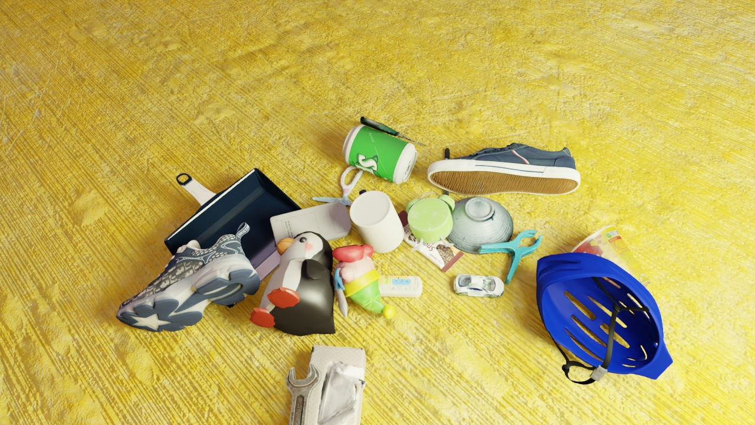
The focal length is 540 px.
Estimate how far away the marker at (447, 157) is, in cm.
113.1
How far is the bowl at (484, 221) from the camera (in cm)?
103.0
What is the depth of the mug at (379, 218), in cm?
101.8
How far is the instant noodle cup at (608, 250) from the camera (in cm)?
92.5
